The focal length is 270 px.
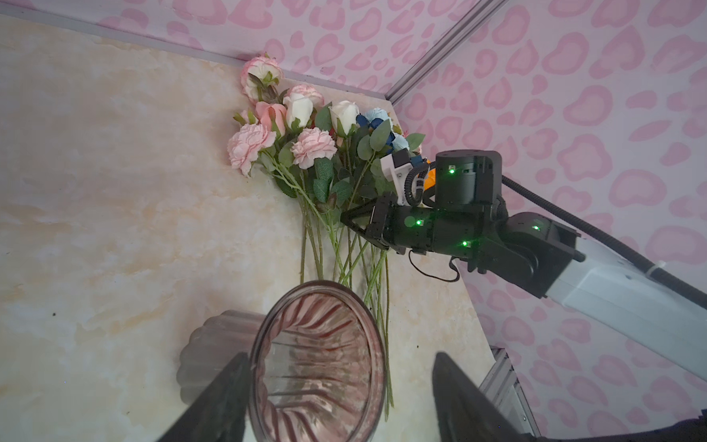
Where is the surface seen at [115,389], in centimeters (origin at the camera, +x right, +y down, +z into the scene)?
(-22.7, 15.0, 24.3)

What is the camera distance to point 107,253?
26.9cm

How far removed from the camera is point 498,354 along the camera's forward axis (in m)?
0.708

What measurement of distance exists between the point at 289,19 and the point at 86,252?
1.468ft

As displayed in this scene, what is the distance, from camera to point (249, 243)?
0.372 m

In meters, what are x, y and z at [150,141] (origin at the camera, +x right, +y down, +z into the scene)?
(-0.264, -0.096, 0.329)

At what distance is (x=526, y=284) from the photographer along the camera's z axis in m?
0.287

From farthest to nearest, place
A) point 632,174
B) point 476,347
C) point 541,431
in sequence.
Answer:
1. point 541,431
2. point 476,347
3. point 632,174

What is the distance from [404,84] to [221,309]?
0.718 meters

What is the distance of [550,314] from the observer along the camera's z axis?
2.131 feet

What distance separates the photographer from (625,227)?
1.787 feet

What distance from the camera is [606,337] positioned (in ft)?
1.936

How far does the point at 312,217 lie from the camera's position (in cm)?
45.8

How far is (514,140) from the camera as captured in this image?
0.641m

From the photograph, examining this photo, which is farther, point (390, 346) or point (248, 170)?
point (390, 346)

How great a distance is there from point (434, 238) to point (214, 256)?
28.4 centimetres

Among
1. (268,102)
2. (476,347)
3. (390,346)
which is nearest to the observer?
(268,102)

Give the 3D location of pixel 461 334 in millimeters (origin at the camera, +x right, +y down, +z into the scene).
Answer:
(242, 240, 624)

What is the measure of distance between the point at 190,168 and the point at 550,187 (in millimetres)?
707

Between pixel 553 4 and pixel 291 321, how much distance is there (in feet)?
2.459

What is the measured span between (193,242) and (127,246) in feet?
0.217

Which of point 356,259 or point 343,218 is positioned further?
point 356,259

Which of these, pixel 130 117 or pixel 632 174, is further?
pixel 632 174
